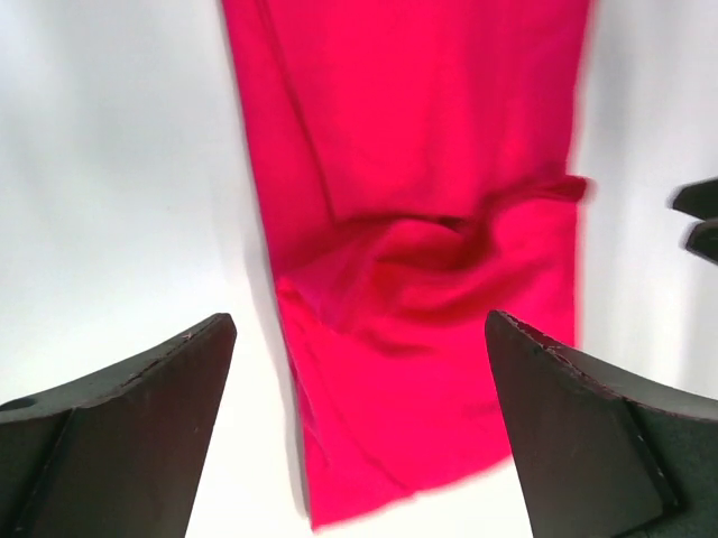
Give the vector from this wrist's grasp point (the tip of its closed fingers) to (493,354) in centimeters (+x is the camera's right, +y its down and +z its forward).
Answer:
(4.5, 0.9, -0.6)

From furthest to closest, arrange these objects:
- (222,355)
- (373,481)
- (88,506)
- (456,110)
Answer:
1. (373,481)
2. (456,110)
3. (222,355)
4. (88,506)

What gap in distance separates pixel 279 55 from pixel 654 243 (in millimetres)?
348

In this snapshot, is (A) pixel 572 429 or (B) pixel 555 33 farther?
(B) pixel 555 33

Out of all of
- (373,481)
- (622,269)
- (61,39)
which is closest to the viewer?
(61,39)

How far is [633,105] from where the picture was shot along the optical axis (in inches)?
13.10

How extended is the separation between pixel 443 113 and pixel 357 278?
10.9 centimetres

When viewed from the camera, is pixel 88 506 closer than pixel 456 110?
Yes

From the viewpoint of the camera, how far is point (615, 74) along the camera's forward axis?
12.55 inches

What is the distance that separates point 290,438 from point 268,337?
2.85 inches

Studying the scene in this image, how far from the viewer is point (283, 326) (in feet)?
0.813

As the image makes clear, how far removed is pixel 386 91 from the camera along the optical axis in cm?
24.1

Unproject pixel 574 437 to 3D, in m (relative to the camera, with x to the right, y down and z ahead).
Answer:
(0.043, 0.034, 0.089)

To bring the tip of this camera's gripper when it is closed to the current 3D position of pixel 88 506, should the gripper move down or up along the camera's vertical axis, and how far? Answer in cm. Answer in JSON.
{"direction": "down", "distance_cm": 2.1}

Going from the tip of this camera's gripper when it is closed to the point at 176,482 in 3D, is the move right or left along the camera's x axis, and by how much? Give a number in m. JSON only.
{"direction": "left", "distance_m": 0.043}

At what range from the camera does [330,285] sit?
0.767 ft

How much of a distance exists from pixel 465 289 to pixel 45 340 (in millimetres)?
232

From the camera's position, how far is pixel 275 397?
270mm

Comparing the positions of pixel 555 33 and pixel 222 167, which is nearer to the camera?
pixel 222 167

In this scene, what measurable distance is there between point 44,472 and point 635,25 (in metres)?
0.409

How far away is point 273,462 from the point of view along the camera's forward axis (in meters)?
0.281

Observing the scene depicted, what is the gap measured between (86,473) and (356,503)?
264 mm

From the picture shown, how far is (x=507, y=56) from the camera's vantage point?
0.271 m

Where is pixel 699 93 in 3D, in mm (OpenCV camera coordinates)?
(278, -148, 358)

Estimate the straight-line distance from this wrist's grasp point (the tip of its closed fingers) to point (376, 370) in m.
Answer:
0.122

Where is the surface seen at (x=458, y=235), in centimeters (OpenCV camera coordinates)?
(6.0, -2.3, 27.7)

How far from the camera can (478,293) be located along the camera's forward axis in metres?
0.285
